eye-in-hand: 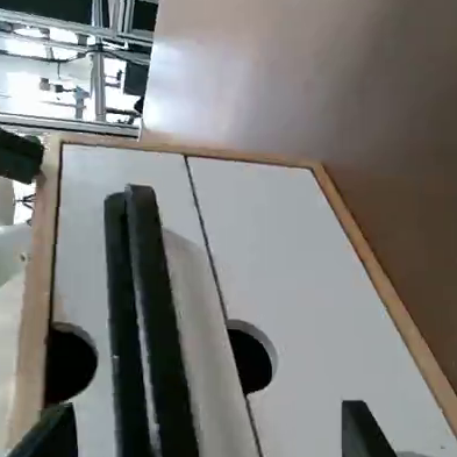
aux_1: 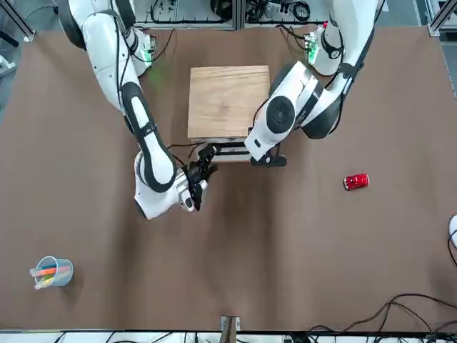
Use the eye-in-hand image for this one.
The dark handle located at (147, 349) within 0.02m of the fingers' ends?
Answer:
no
